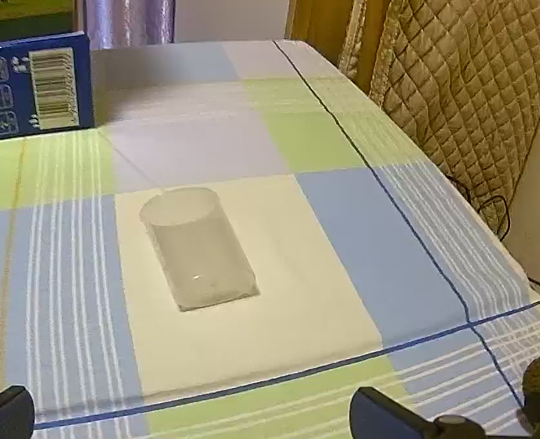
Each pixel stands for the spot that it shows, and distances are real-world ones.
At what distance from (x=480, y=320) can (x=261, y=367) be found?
6.48 inches

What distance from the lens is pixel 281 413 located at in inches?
9.37

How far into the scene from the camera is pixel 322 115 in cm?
48.2

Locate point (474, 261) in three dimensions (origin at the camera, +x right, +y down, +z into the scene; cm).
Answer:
(16.2, 2.9, 35.8)

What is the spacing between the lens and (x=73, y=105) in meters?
0.380

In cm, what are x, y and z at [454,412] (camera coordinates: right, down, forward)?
(11.2, 10.8, 25.5)

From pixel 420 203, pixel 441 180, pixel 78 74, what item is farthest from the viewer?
pixel 441 180

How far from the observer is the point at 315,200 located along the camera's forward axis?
37.6 cm

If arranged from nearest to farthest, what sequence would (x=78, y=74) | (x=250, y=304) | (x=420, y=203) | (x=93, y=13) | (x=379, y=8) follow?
(x=250, y=304), (x=78, y=74), (x=420, y=203), (x=379, y=8), (x=93, y=13)

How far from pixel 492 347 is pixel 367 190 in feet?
0.539

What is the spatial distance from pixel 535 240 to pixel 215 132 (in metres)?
0.722

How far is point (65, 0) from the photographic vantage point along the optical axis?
0.325m

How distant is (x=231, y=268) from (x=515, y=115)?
671mm

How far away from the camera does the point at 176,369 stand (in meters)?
0.246

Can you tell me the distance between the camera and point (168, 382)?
23.9 centimetres

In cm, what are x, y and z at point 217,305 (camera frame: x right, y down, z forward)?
(-3.1, 5.1, 28.3)

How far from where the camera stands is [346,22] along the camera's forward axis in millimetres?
633

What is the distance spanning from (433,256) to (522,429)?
14.6cm

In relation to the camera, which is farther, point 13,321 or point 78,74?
point 78,74

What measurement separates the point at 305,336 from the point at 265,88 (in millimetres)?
309

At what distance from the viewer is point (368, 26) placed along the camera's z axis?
0.610 meters

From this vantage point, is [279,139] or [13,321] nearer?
[13,321]

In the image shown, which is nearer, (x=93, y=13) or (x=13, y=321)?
(x=13, y=321)
